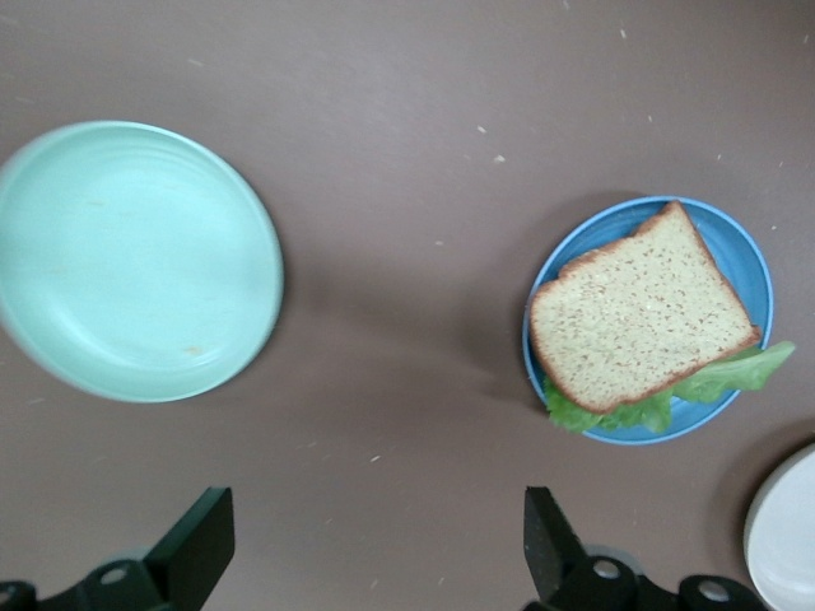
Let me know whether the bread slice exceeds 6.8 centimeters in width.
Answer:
yes
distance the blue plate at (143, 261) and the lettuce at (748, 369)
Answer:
about 44 centimeters
